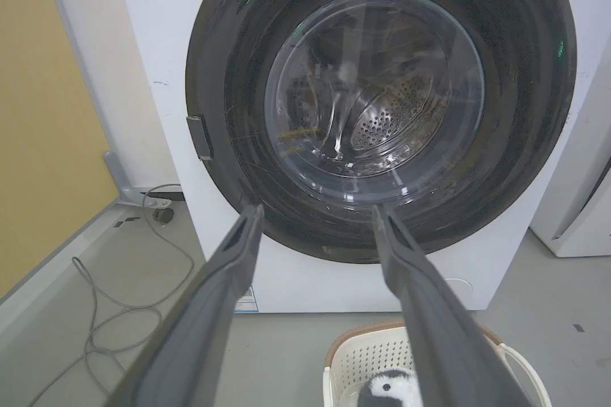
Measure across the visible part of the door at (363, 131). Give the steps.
Real size: about 48.3 cm
Edges: (191, 131), (560, 131)
Apparent size = 560 - 191 = 369 px
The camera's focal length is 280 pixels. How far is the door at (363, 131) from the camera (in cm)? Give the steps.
Distance = focal length * real size / apparent size = 280 * 48.3 / 369 = 36.7 cm
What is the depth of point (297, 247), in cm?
47.4
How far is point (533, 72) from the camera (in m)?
0.319
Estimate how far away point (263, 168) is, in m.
0.420
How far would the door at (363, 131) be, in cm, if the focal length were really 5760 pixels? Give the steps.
Distance = focal length * real size / apparent size = 5760 * 48.3 / 369 = 754.0 cm
